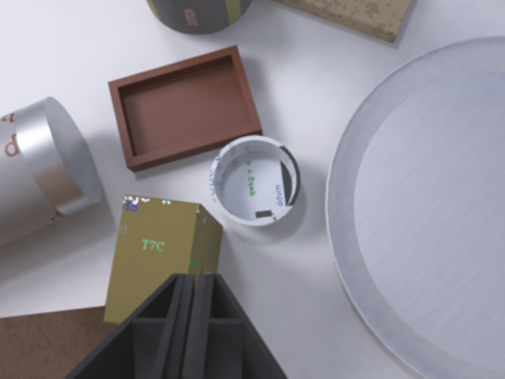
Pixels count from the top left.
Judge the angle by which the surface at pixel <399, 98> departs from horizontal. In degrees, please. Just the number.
17
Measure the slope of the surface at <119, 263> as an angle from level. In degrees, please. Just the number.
0
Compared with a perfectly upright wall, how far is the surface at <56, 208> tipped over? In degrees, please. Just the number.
19
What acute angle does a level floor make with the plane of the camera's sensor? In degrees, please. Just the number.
10
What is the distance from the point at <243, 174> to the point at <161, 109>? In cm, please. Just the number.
5.9
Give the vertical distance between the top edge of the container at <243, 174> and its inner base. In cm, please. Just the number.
1.8
